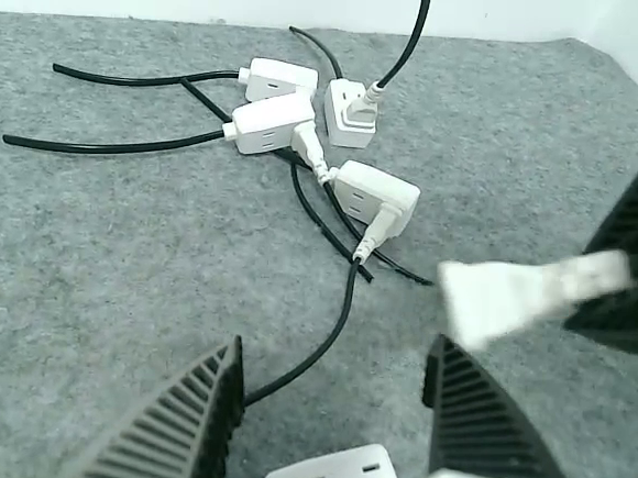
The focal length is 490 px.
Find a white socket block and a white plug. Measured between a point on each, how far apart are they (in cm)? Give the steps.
White socket block: at (343, 90), depth ≈ 35.5 cm
White plug: at (267, 77), depth ≈ 35.0 cm
Difference in the image plane ≈ 5.5 cm
Depth difference = 35.5 − 35.0 = 0.5 cm
Straight-line distance = √(difference in the image plane² + depth difference²) = √(5.5² + 0.5²) = 5.5 cm
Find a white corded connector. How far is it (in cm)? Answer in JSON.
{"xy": [495, 299], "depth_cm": 13.4}
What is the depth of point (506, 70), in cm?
52.9
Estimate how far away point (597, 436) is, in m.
0.247
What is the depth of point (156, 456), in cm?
8.6
